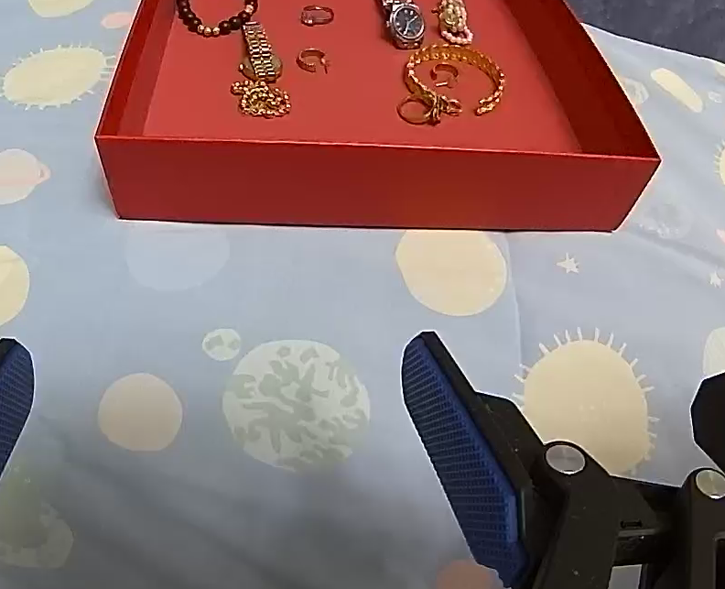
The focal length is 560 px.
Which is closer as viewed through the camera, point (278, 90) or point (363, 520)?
point (363, 520)

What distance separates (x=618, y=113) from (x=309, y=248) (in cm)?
16.6

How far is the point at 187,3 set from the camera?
307mm

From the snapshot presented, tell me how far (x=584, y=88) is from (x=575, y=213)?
3.22 inches

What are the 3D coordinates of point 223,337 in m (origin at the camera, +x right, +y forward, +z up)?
(-0.051, 0.208, -0.017)

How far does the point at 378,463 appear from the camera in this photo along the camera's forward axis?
19.4 cm

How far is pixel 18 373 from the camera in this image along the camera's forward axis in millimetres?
91

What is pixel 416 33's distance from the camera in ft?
1.032

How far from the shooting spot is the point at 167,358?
0.653 ft

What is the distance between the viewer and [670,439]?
21.6 centimetres

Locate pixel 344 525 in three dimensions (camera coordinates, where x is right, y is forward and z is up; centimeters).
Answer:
(-0.2, 18.1, -7.8)

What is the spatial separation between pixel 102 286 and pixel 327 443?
10.7cm

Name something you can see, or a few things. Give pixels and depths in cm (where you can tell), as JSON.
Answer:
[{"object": "shallow red tray", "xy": [364, 192], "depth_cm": 22.4}, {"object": "blue-faced watch", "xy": [403, 18], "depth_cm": 31.0}, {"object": "dark bead bracelet", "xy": [218, 5]}, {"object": "gold chain bracelet", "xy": [456, 82]}]

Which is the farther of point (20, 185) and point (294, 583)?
point (20, 185)

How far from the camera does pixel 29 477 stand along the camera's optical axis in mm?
165

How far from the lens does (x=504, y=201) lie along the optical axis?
0.236m

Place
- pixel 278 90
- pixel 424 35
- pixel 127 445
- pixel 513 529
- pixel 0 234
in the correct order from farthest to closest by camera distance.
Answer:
pixel 424 35 > pixel 278 90 > pixel 0 234 > pixel 127 445 > pixel 513 529

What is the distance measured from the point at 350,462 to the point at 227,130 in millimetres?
166
